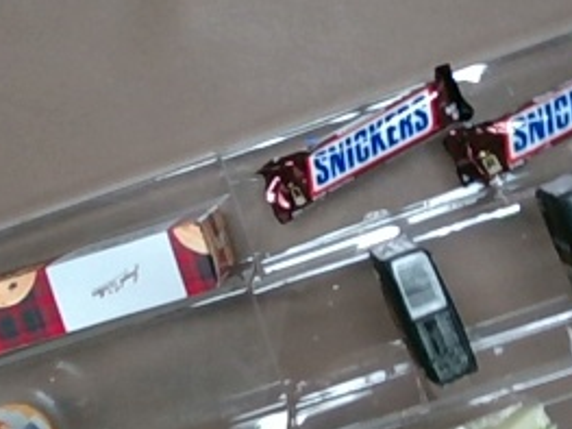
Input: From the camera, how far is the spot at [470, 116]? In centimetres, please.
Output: 52.3 cm.
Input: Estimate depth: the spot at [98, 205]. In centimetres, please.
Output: 58.1 cm.
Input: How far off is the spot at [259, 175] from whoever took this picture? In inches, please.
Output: 21.7 in.
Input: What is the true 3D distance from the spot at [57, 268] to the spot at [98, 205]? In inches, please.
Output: 4.5 in.
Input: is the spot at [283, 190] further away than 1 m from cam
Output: No.
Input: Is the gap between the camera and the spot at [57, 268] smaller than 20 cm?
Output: No.
